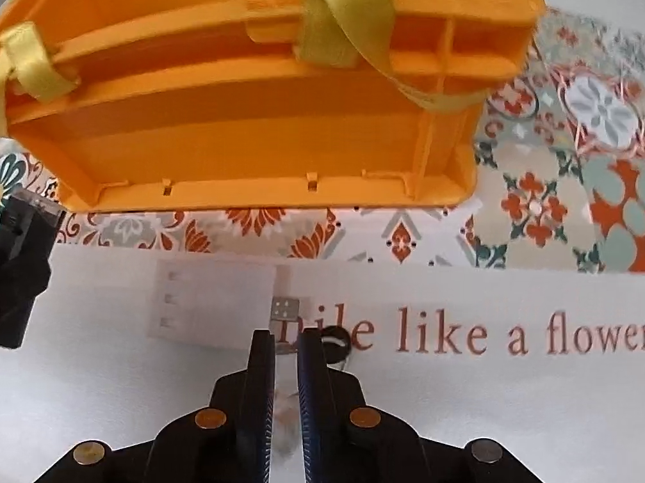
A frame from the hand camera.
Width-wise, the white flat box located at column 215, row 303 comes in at 0.048 m.
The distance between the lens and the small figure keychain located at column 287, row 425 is 0.197 m.
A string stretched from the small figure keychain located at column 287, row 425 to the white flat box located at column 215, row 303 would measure 0.078 m.
